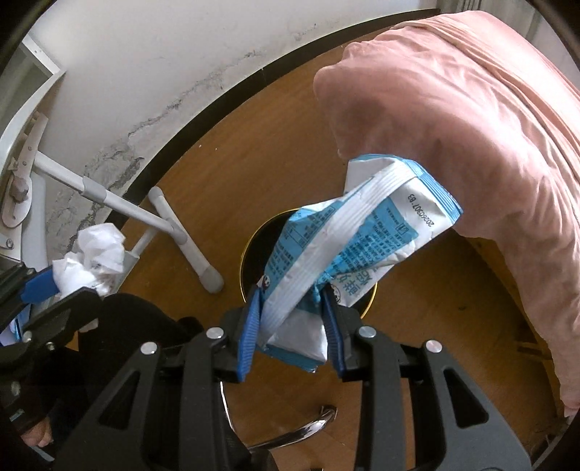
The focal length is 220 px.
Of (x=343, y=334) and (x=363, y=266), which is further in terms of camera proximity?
(x=363, y=266)

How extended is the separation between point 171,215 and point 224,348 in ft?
2.508

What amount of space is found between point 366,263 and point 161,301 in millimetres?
795

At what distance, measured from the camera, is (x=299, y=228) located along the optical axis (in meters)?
0.109

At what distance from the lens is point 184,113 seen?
0.696m

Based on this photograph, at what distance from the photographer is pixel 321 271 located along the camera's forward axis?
10.2 centimetres

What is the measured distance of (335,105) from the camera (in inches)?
12.63

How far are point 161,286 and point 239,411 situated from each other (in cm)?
51.2

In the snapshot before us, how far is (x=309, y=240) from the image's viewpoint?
0.106m

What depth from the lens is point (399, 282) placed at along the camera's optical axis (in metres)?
0.571

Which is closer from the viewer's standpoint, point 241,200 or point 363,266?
point 363,266

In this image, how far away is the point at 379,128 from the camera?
0.949 feet

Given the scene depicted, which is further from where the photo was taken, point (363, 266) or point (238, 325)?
point (363, 266)

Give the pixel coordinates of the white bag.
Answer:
(90, 257)

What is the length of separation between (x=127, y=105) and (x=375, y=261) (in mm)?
842

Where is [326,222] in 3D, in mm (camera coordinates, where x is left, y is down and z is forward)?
(-16, -7, 101)

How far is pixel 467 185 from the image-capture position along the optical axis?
24.7 centimetres

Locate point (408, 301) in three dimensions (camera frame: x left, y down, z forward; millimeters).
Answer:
(-332, 184, 552)
